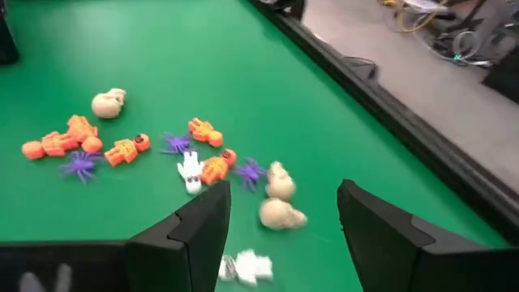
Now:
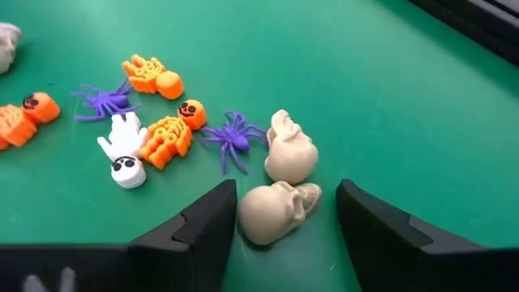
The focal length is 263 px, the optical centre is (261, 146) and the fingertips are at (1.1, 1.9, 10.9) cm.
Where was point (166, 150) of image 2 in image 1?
[215, 175]
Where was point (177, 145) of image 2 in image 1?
[221, 174]
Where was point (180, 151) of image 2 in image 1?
[221, 177]
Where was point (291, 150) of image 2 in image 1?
[282, 183]
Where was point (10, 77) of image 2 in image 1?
[117, 121]
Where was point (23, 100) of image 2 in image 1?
[135, 137]
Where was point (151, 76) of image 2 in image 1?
[205, 132]
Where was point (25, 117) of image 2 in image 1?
[135, 147]
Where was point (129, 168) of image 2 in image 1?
[196, 183]
